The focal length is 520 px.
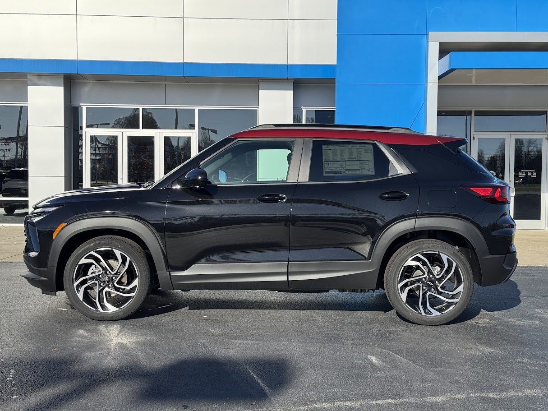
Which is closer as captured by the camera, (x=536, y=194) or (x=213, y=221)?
(x=213, y=221)

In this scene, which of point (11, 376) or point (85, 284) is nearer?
point (11, 376)

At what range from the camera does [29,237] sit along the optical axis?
16.0 ft

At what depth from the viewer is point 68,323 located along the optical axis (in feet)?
16.0

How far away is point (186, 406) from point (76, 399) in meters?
0.67

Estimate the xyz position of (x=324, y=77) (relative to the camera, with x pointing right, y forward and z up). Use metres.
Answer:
(1.23, 12.60, 3.08)

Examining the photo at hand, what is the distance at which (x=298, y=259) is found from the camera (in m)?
4.64

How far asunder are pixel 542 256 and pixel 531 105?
598cm

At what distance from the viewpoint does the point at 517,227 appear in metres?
14.5

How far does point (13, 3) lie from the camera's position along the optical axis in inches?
493

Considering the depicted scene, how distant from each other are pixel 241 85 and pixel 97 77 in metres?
3.61

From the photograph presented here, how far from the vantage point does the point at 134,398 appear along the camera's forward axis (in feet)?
10.5

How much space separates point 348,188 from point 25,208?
455 inches

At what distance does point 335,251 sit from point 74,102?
10848mm

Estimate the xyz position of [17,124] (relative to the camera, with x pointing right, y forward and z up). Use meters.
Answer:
(-6.62, 13.51, 2.10)

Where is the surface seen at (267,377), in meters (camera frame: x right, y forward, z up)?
(-0.04, 3.56, -1.17)

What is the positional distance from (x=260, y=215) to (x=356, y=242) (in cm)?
89

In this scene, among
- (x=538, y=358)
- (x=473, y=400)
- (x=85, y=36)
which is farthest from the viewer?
(x=85, y=36)

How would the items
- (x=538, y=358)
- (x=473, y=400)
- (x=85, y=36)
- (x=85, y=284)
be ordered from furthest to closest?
(x=85, y=36) > (x=85, y=284) > (x=538, y=358) > (x=473, y=400)

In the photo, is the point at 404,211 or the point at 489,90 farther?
the point at 489,90

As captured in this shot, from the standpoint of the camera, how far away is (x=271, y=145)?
496cm

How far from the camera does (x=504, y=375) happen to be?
3631 millimetres

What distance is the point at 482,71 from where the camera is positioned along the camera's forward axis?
11.4 meters
